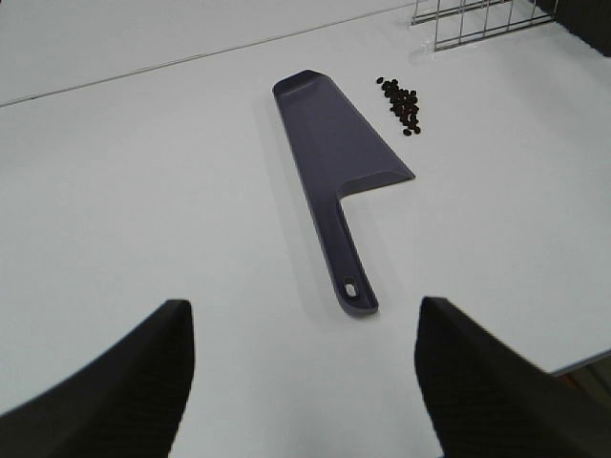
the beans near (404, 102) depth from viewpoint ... 59 cm
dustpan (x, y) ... (336, 162)
